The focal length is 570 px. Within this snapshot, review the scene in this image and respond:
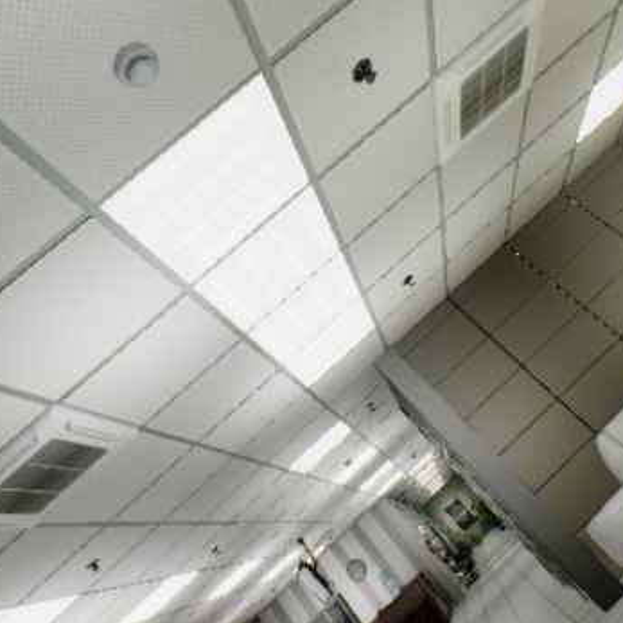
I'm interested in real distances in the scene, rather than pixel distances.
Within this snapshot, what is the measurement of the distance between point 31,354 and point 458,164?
11.3 ft

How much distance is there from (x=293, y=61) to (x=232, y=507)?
6135 mm

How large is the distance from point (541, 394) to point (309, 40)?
523 centimetres

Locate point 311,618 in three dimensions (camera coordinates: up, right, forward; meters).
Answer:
(-8.73, -0.01, 17.57)

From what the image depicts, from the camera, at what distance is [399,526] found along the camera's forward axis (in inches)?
699

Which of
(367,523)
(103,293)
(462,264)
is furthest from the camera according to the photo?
(367,523)

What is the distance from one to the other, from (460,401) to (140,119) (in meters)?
5.38

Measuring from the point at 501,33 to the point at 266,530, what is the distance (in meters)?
8.57

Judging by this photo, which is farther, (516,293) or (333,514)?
(333,514)

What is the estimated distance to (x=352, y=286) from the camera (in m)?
5.00

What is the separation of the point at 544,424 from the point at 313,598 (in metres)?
13.5

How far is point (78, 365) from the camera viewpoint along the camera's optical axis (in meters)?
3.24

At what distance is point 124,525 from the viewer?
5480mm

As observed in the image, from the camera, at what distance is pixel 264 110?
8.93 ft

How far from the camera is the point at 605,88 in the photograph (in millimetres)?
5667

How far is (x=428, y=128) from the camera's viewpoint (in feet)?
12.8

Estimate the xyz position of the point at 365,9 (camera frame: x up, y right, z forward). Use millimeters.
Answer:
(1475, 263, 2666)

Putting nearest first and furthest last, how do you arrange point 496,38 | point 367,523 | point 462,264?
point 496,38, point 462,264, point 367,523

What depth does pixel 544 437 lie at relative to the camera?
644 centimetres

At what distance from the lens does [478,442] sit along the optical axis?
21.5ft

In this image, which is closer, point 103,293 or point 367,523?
point 103,293

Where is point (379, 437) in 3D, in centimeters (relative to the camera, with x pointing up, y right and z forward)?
(-224, 124, 1081)

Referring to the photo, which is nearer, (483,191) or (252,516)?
(483,191)
